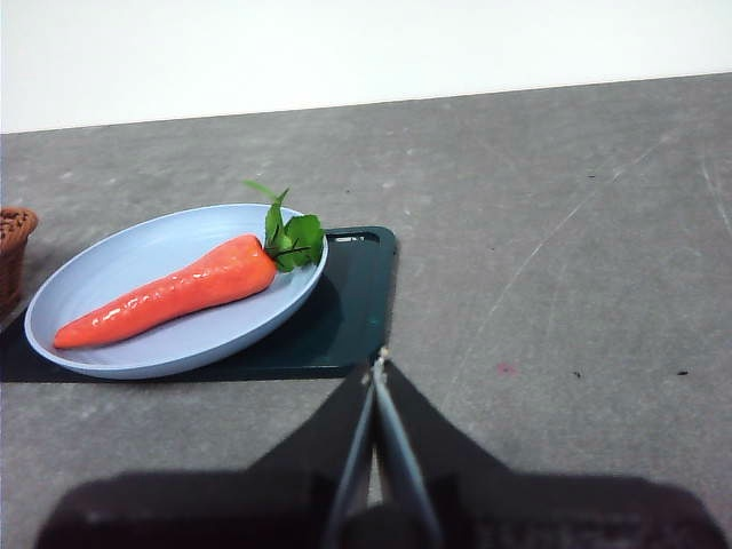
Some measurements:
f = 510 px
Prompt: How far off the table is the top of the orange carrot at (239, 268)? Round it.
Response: ~4 centimeters

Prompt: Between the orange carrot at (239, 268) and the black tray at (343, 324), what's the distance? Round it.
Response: ~8 centimeters

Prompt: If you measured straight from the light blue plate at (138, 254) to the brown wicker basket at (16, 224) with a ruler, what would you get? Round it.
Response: ~8 centimeters

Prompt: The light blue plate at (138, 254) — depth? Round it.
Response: ~41 centimeters

